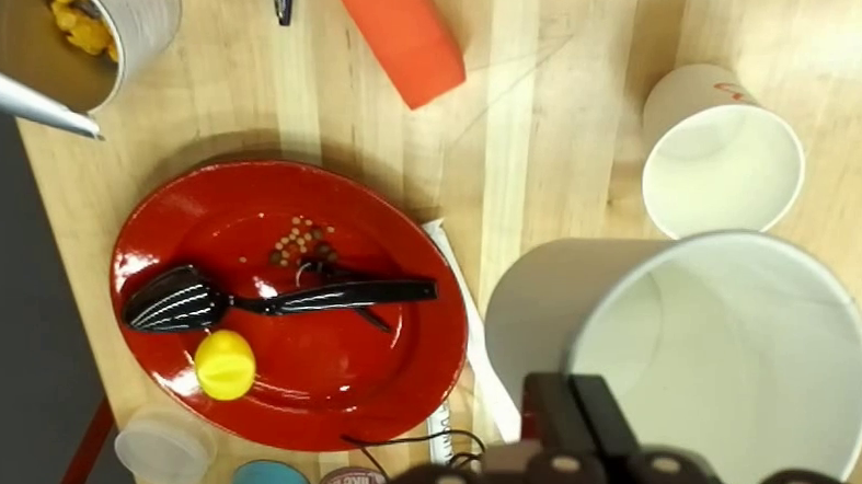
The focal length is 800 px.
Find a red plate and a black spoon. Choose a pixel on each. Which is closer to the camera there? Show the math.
Red plate: at (355, 381), depth ≈ 62.7 cm
Black spoon: at (180, 304), depth ≈ 56.5 cm
Depths: 56.5 < 62.7
Answer: black spoon
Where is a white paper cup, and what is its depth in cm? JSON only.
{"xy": [711, 321], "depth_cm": 23.2}
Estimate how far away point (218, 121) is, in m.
0.508
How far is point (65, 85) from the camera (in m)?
0.443
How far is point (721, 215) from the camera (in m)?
0.434
